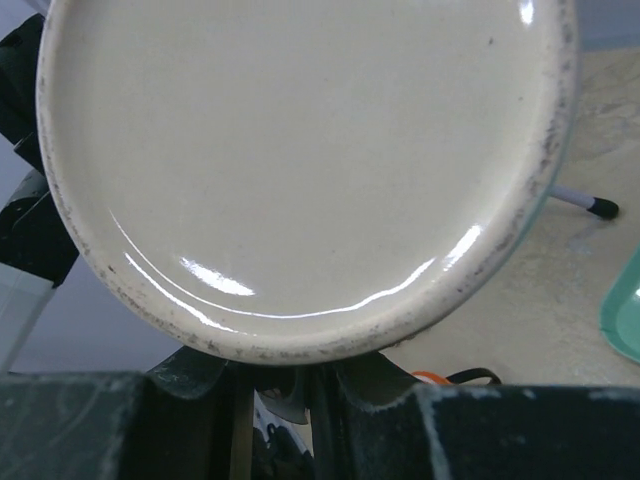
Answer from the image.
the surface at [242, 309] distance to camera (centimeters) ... 8.6
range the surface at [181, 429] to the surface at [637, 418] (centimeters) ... 3.9
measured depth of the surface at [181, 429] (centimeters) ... 4.2
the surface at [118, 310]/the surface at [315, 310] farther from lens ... surface at [118, 310]
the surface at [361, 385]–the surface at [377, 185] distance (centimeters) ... 3.7
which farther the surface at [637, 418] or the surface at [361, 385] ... surface at [361, 385]
